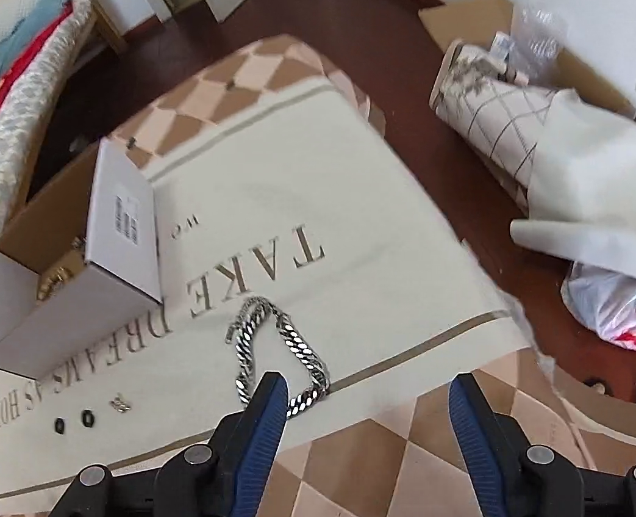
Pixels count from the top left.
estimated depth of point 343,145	260 mm
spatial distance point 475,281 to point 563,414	88 mm
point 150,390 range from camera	224 mm
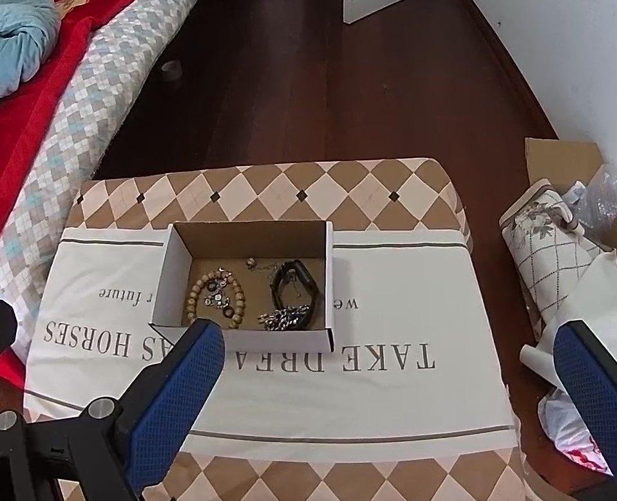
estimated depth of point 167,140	1282 mm
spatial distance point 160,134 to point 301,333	1181 mm
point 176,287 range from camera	435 mm
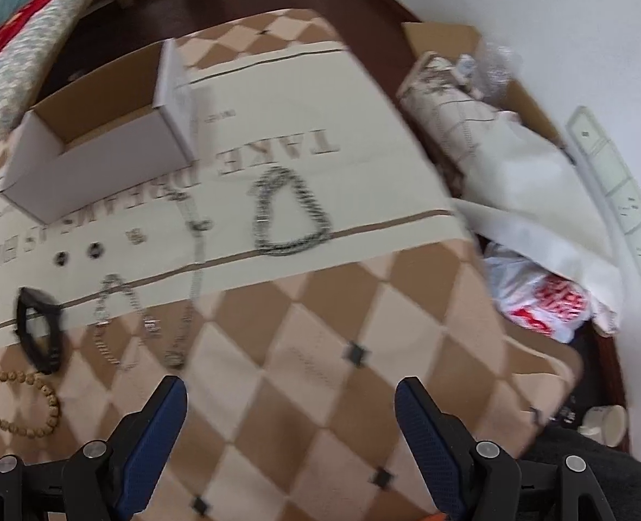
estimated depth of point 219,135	277 mm
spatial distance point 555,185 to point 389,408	592 mm
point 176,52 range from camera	259 mm
